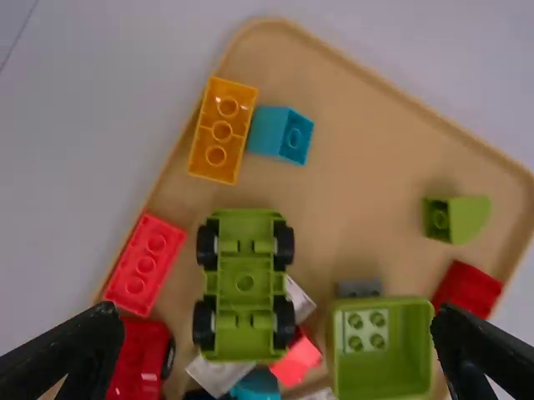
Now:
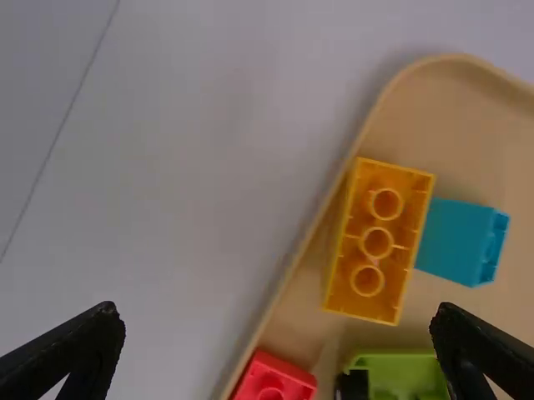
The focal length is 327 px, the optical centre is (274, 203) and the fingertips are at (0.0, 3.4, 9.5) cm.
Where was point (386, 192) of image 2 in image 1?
[228, 99]
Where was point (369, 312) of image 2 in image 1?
[217, 175]
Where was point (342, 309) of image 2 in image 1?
[199, 173]
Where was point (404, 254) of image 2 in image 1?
[239, 140]
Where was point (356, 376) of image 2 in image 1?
[211, 224]
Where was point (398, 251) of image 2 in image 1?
[235, 138]
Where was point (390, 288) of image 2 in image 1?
[230, 161]
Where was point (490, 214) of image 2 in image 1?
[286, 111]
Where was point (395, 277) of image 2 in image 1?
[234, 153]
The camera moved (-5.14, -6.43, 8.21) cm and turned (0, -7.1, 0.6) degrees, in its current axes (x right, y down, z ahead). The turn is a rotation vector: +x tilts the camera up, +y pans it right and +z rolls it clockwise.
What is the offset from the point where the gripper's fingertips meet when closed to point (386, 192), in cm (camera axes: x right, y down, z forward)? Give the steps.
Same point in image 1: (228, 99)
Lens distortion: small
Without the rotation = (228, 99) rotated by (0, 7.1, -0.6) degrees = (268, 100)
Shift in x = 268 - 386 = -118 px
Pixels from centre = 268 - 274 = -6 px
Depth = (focal length · move right - pixels from centre · move ahead) / shift = (327 · (-5.14) - (-6) · 8.21) / (-118) = (-1680.78 - (-49.26)) / (-118) = -1631.52 / (-118) = 13.8 cm
Right of the camera = (x - centre x) · depth / focal length = (386 - 274) · 13.8 / 327 = 4.7 cm
Down from the camera = (y - centre y) · depth / focal length = (192 - 203) · 13.8 / 327 = -0.5 cm
From the fingertips = (right, down, depth) - fingertips = (4.7, -0.5, 13.8) - (0.0, 3.4, 9.5) = (4.7, -3.9, 4.3) cm
Between the fingers? no
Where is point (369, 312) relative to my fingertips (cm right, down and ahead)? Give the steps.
Same point in image 1: (217, 175)
Lens distortion: small
Without the rotation = (217, 175) rotated by (0, 7.1, -0.6) degrees = (258, 176)
Shift in y = 176 - 312 = -136 px
Pixels from centre = 176 - 203 = -27 px
Depth = (focal length · move down - pixels from centre · move ahead) / shift = (327 · (-6.43) - (-27) · 8.21) / (-136) = (-2102.61 - (-221.67)) / (-136) = -1880.94 / (-136) = 13.8 cm
Right of the camera = (x - centre x) · depth / focal length = (369 - 274) · 13.8 / 327 = 4.0 cm
Down from the camera = (y - centre y) · depth / focal length = (312 - 203) · 13.8 / 327 = 4.6 cm
From the fingertips = (right, down, depth) - fingertips = (4.0, 4.6, 13.8) - (0.0, 3.4, 9.5) = (4.0, 1.2, 4.3) cm
Between the fingers? no
